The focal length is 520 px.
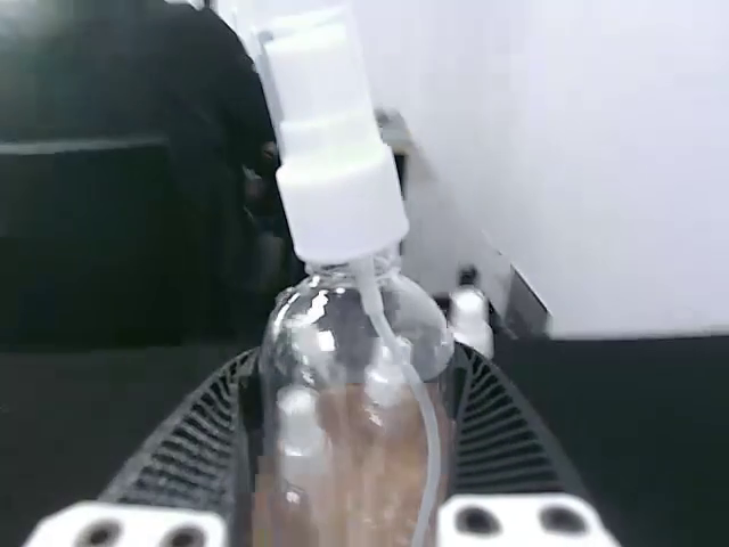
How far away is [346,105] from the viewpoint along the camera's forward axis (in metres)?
0.100

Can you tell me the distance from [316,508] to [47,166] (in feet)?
2.042

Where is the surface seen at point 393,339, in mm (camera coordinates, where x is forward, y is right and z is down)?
(112, 8, 15)

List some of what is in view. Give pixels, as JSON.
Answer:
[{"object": "clear spray bottle", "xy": [342, 457]}]

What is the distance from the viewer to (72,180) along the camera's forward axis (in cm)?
61.6

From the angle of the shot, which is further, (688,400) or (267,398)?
(688,400)

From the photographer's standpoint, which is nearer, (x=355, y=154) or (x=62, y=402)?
(x=355, y=154)

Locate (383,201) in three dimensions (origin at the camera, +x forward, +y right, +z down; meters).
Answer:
(0.105, 0.005, -0.014)

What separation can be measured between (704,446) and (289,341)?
411mm

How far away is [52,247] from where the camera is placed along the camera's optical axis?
0.665m

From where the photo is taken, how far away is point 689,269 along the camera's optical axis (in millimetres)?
773

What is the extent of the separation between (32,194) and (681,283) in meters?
0.908

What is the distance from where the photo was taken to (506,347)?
1.627ft

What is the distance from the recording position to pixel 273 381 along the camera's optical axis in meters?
0.116

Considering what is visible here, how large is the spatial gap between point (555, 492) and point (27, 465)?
1.311 feet

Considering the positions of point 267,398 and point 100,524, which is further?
point 267,398

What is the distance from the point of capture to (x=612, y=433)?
0.402 m

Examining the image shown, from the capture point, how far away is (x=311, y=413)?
112 mm
